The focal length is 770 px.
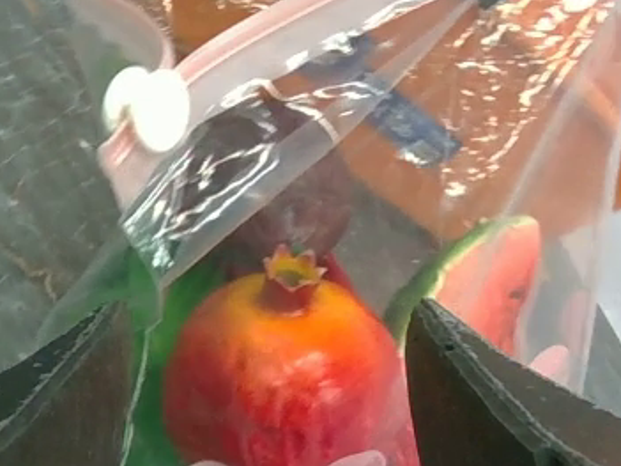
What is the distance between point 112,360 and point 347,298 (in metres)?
0.10

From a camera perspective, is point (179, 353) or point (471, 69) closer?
point (471, 69)

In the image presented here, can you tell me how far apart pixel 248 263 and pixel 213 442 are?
2.04 inches

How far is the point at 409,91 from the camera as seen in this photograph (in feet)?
0.63

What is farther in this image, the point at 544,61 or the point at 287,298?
the point at 287,298

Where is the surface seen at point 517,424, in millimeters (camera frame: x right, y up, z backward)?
(23, -22, -87)

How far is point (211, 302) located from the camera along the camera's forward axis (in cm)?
22.1

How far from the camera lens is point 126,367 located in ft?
0.46

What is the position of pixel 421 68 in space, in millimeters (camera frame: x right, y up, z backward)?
(27, 40, -189)

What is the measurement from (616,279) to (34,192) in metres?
0.62

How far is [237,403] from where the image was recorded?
0.694 ft

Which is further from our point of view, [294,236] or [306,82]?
[294,236]

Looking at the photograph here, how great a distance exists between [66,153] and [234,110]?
0.21 metres

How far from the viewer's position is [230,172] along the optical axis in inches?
6.63

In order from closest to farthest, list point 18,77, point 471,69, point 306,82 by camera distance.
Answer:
point 306,82 < point 471,69 < point 18,77

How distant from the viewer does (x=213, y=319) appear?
0.22 meters

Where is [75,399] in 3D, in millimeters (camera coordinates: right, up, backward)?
(-32, -23, -104)

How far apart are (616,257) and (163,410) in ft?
2.12

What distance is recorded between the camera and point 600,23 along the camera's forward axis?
0.20 metres

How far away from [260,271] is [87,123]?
0.19 meters

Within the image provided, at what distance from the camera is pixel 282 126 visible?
174 millimetres

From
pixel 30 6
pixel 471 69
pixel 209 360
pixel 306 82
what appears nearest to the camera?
pixel 306 82

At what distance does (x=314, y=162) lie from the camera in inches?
7.23
